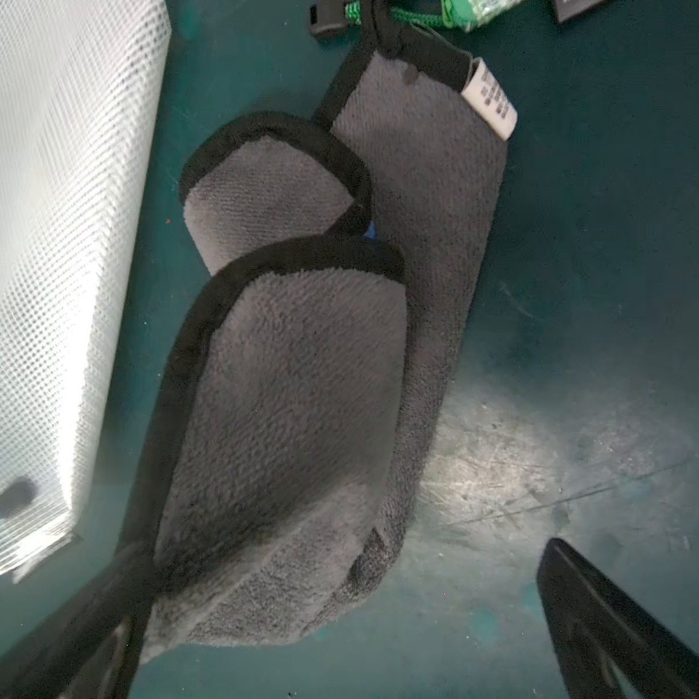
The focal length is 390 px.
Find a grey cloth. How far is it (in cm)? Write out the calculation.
Pixel: (268, 197)
Endpoints: (189, 230), (325, 169)
Span in the image = sqrt((325 - 189)**2 + (230 - 169)**2) = 149 px
True span ~ 5.6 cm
Depth = focal length * true span / span in the image = 390 * 5.6 / 149 = 14.7 cm
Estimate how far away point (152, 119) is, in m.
0.18
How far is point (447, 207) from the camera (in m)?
0.14
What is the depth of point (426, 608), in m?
0.18
